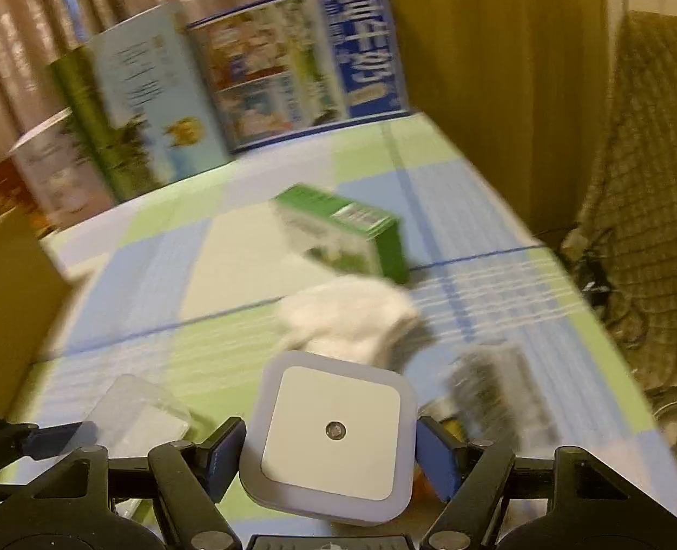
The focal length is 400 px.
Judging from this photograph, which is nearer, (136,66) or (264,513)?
(264,513)

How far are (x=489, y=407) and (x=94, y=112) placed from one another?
62.1 centimetres

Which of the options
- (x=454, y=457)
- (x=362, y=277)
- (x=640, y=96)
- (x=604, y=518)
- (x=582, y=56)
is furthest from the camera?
(x=582, y=56)

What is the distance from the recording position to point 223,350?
292 millimetres

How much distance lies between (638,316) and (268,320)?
679 mm

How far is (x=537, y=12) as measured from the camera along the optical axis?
1.881ft

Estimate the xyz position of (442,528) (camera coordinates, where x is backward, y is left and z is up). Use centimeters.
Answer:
(-5.7, -1.8, -4.2)

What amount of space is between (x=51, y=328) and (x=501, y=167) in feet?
2.700

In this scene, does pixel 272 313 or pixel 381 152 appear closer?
pixel 272 313

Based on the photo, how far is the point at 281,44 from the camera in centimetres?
51.3

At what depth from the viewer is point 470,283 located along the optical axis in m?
0.291

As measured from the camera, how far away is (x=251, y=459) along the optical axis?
4.37 inches

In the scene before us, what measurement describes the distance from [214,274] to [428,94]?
51.9 cm

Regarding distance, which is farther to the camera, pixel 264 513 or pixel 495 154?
pixel 495 154

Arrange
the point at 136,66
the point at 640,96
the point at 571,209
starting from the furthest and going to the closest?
the point at 571,209 > the point at 640,96 > the point at 136,66

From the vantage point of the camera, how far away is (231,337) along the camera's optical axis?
301 mm

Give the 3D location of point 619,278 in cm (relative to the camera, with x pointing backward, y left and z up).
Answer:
(-66.5, -55.8, 1.2)

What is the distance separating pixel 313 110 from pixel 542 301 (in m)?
0.453

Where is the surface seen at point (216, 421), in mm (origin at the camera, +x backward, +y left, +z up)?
(-243, 80, -94)

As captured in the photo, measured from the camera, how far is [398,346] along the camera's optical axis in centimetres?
26.0

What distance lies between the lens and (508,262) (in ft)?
0.984

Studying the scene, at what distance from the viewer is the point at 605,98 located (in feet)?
2.236

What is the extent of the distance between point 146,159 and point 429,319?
1.659 ft
